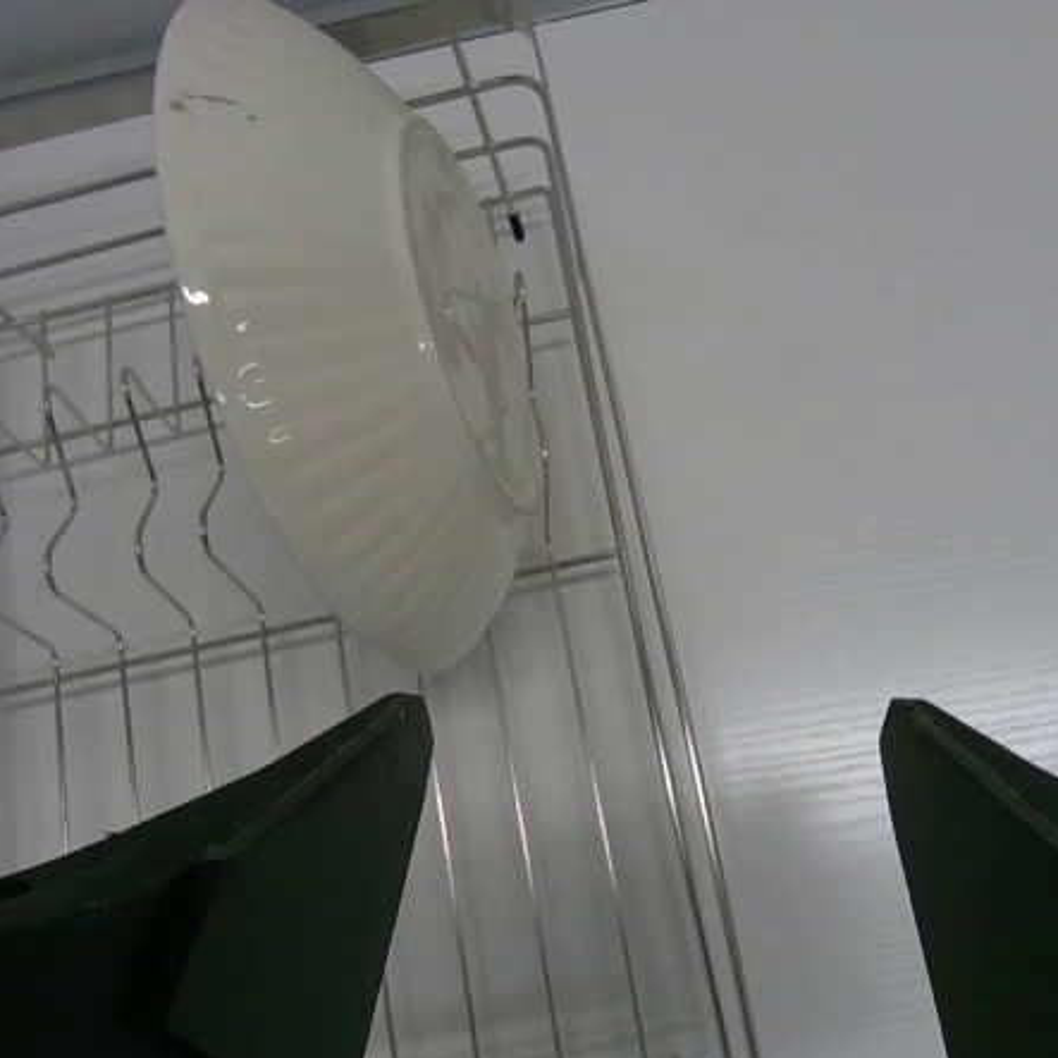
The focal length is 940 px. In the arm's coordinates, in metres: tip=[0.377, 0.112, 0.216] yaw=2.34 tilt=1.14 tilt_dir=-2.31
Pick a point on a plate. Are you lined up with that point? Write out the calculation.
Plate: pixel (347, 292)
Spot straight below the gripper: (736, 800)
Offset right in the image ≈ -0.079 m
Offset up in the image ≈ 0.111 m
Image right, in the arm's axes = (cos(yaw), sin(yaw)) = (cos(2.34), sin(2.34)) = (-0.696, 0.718)
Image up, in the arm's axes = (-sin(yaw), cos(yaw)) = (-0.718, -0.696)
Move = offset right × image right + offset up × image up = -0.079 × (-0.696, 0.718) + 0.111 × (-0.718, -0.696) = (-0.025, -0.134) m
Target = tip + move = (0.377, 0.112) + (-0.025, -0.134) = (0.352, -0.022) m
Distance to move = √((-0.025)² + (-0.134)²) = 0.136 m
Lined up (within 0.02 m)? 0.136 ≥ 0.02, so no
